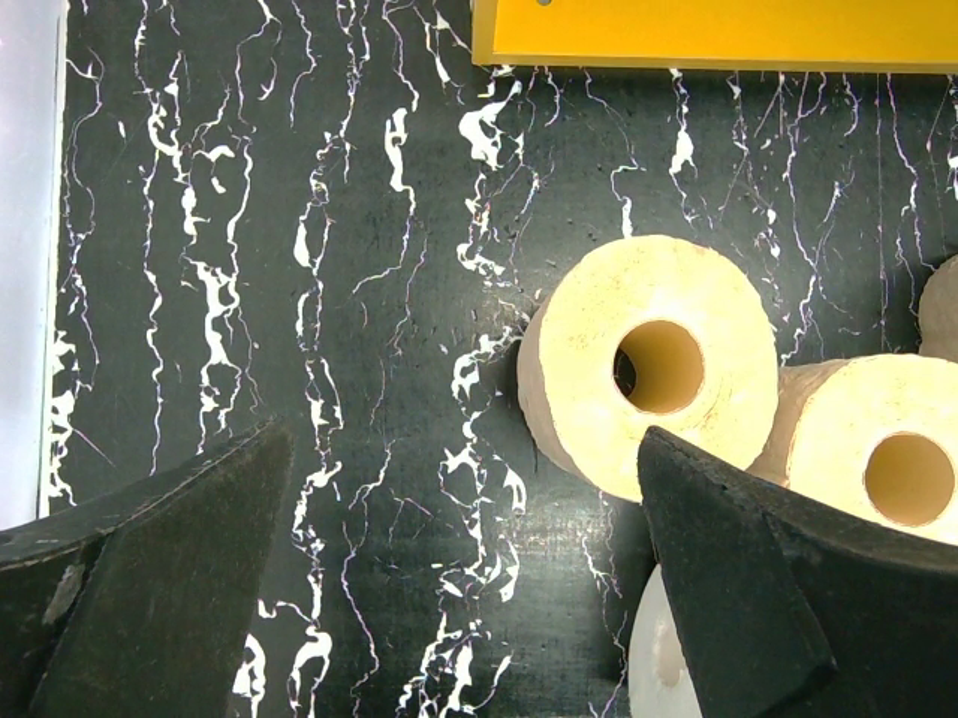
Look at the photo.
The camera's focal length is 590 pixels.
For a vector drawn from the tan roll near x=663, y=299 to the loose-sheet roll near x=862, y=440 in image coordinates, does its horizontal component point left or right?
right
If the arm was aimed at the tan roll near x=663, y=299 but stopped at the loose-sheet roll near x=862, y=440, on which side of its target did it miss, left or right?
right
